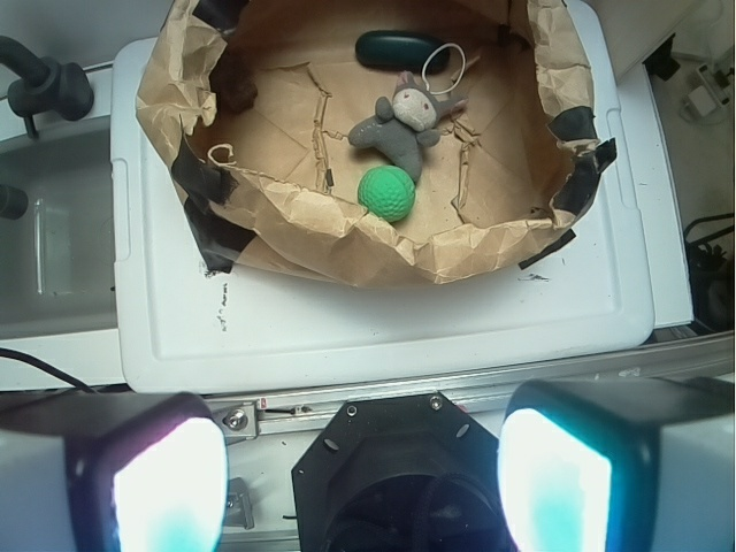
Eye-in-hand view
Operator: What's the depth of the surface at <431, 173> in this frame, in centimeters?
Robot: about 28.7 centimeters
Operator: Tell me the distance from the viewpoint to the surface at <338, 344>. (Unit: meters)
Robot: about 0.279 meters
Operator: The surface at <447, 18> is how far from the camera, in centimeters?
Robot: about 28.0 centimeters
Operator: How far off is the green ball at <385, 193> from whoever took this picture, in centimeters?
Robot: about 25.6 centimeters
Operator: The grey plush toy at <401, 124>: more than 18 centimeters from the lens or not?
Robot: yes
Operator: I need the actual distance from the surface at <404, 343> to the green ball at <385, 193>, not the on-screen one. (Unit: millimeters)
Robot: about 108 millimeters
